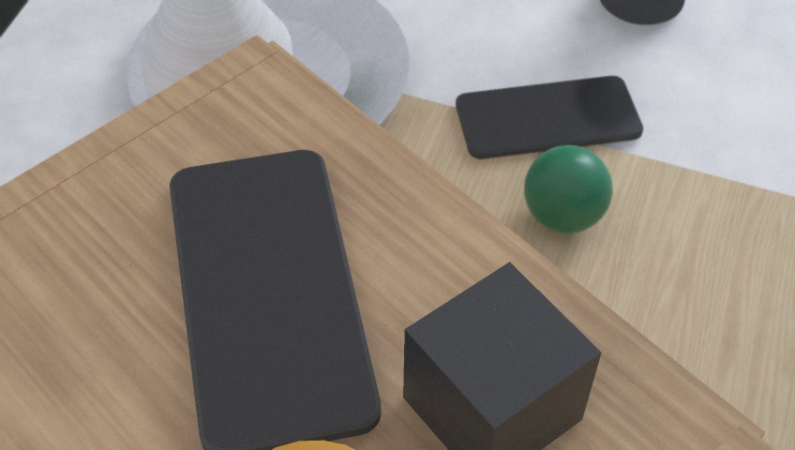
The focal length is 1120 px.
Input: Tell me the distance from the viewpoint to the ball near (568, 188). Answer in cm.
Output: I'd say 81.4 cm.
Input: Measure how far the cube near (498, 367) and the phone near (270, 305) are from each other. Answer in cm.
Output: ~11.0 cm
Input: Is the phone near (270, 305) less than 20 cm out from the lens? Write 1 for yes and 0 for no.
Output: 0
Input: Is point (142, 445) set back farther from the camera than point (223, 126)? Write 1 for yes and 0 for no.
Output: 0
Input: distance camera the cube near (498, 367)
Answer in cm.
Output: 39.0 cm, roughly.
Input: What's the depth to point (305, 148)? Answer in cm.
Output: 51.9 cm, roughly.
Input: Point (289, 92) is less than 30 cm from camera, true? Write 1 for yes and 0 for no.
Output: 0
